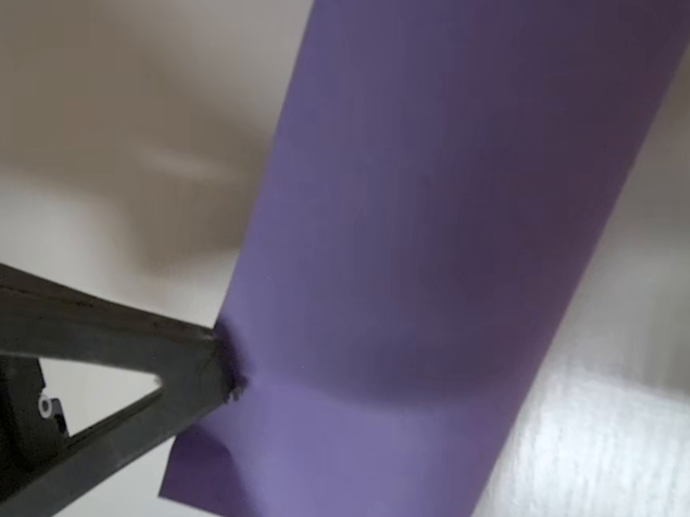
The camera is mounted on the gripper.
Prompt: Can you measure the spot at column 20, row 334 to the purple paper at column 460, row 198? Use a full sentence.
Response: The estimated distance from the purple paper at column 460, row 198 to the spot at column 20, row 334 is 10.3 cm.

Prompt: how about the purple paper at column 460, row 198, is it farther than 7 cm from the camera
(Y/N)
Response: Y

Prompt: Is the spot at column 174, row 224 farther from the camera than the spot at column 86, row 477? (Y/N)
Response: Y

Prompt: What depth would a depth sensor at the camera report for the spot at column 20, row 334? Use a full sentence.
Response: In this image, the depth of the spot at column 20, row 334 is roughly 11.7 cm.

